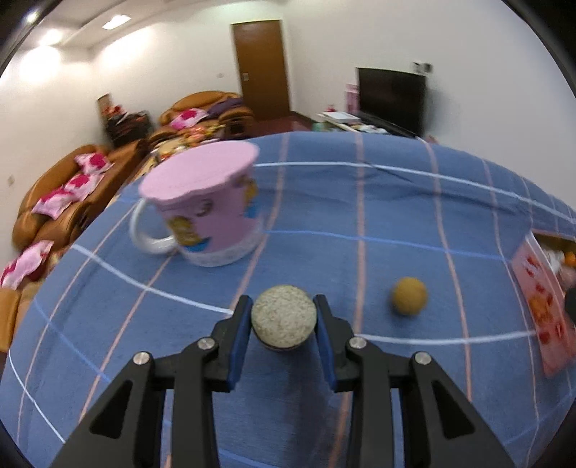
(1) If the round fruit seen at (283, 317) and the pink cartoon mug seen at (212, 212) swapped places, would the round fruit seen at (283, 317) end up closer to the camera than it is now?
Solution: no
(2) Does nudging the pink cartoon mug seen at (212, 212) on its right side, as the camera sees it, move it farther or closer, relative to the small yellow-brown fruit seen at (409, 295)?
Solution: farther
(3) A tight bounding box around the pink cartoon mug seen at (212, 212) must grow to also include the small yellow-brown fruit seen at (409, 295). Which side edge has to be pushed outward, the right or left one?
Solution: right
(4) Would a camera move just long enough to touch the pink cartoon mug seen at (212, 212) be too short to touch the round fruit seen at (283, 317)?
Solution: no
